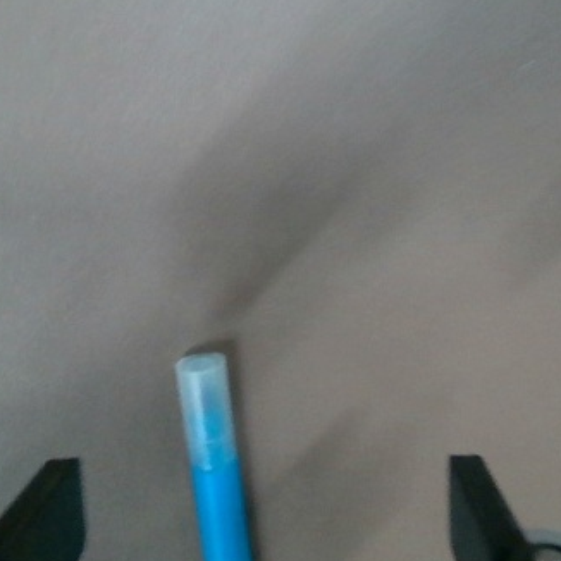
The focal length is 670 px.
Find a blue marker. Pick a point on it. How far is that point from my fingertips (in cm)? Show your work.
Where the fingertips would meet: at (266, 472), depth ~ 16.4 cm
Blue marker: at (200, 374), depth ~ 20.7 cm
Ahead = object depth - fingertip depth = 20.7 - 16.4 = 4.3 cm
Right of the fingertips ~ -2.3 cm
Down from the fingertips ~ -1.5 cm
Distance = sqrt(ahead**2 + right**2 + down**2) = sqrt(4.3**2 + (-2.3)**2 + (-1.5)**2) = 5.1 cm
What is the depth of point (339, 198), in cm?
20.6
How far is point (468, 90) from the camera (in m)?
0.20
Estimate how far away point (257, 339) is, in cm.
21.5
